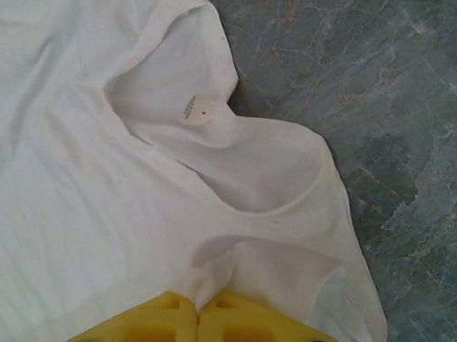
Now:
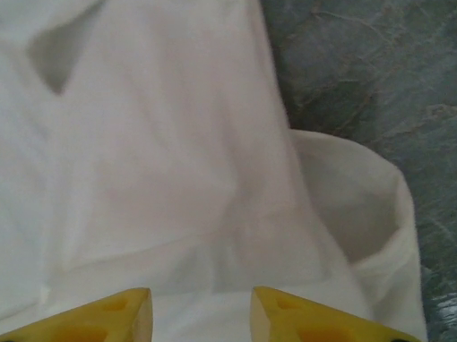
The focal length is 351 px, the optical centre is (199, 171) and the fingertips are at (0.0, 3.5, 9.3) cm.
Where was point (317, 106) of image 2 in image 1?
[281, 104]
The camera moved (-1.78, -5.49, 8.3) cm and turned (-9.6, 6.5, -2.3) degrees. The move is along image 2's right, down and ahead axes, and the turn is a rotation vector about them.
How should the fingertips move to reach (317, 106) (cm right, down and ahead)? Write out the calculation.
In image 1: (281, 104)
Lens distortion: small
Without the rotation = (281, 104) rotated by (9.6, -6.5, 2.3) degrees = (247, 45)
Parallax in x = 247 - 317 = -70 px
Pixels from centre = 247 - 199 = 48 px
Depth = (focal length * move right - pixels from centre * move ahead) / parallax = (351 * (-1.78) - 48 * 8.3) / (-70) = (-624.78 - 398.4) / (-70) = -1023.18 / (-70) = 14.6 cm
Right of the camera = (x - centre x) * depth / focal length = (317 - 199) * 14.6 / 351 = 4.9 cm
Down from the camera = (y - centre y) * depth / focal length = (106 - 171) * 14.6 / 351 = -2.7 cm
From the fingertips = (right, down, depth) - fingertips = (4.9, -2.7, 14.6) - (0.0, 3.5, 9.3) = (4.9, -6.2, 5.3) cm
Between the fingers? no
